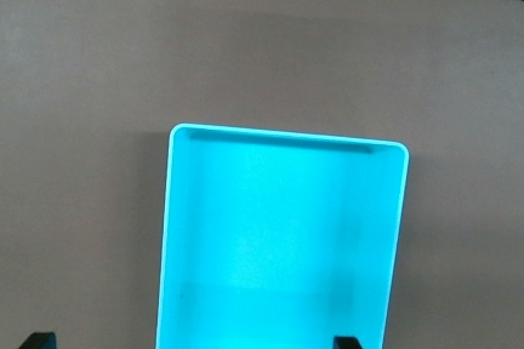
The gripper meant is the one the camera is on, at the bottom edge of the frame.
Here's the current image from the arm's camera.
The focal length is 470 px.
the bin at pixel x=280, y=247 left-right offset from the gripper axis: right by 3 in
camera-to-bin at pixel x=280, y=247 distance: 23 in
